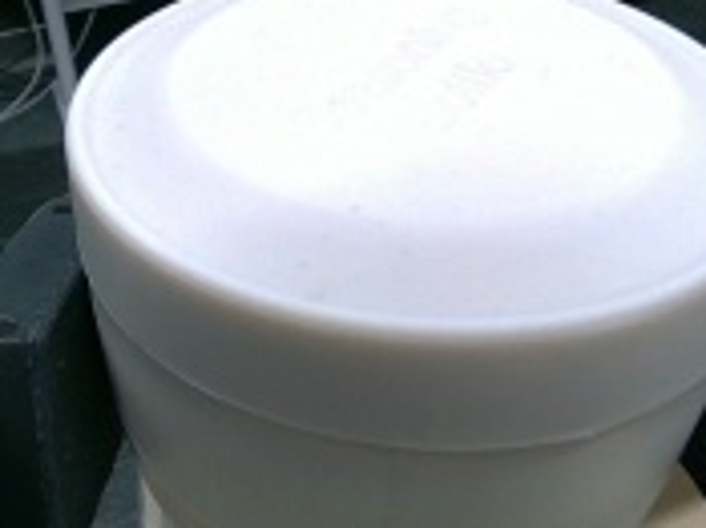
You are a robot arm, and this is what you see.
Measured from the camera, the white cap at pixel [425, 151] is 6.8 cm away.
The camera sees the spot at pixel [570, 207] at a depth of 6.4 cm.
The picture puts the spot at pixel [135, 384] at a depth of 7.1 cm.
In this image, the depth of the spot at pixel [236, 453] is roughly 6.5 cm.
Of the spot at pixel [659, 10] and the spot at pixel [373, 90], the shallower in depth is the spot at pixel [373, 90].
The spot at pixel [582, 501] appears at a camera distance of 6.8 cm.
